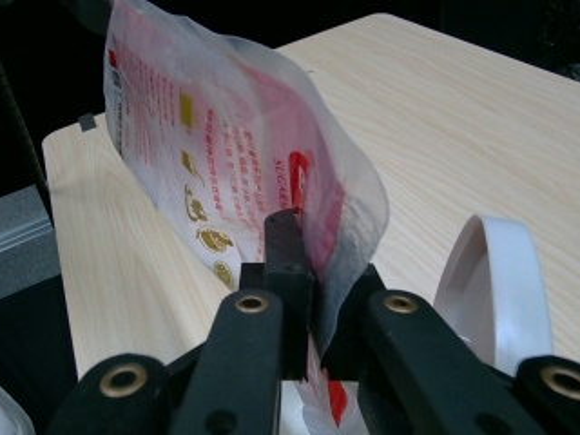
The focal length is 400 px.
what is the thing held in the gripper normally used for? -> packaging a product
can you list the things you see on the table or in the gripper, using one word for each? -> bag, lid
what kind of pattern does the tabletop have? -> light wood grain
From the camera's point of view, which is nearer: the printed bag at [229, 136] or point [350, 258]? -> Point [350, 258].
